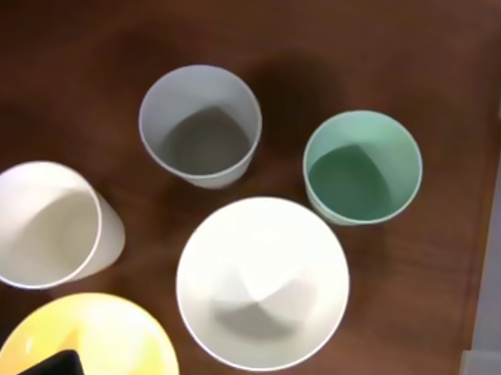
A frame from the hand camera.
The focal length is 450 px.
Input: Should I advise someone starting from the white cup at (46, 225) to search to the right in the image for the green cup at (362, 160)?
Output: Yes.
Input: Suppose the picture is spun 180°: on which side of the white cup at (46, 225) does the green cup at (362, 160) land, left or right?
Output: Left.
